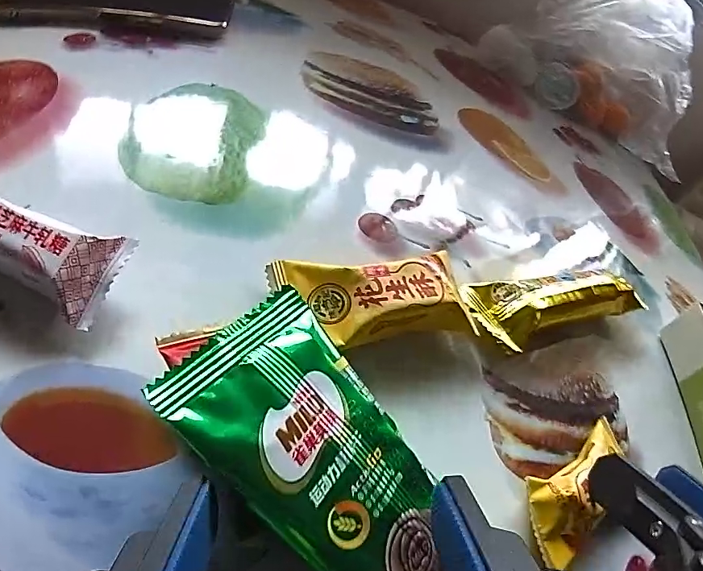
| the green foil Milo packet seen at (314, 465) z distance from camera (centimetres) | 11.6 |
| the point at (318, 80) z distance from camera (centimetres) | 28.1 |
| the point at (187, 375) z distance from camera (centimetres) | 11.5 |
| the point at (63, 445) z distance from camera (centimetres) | 11.3 |
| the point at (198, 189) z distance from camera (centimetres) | 18.9 |
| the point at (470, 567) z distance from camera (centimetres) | 7.9 |
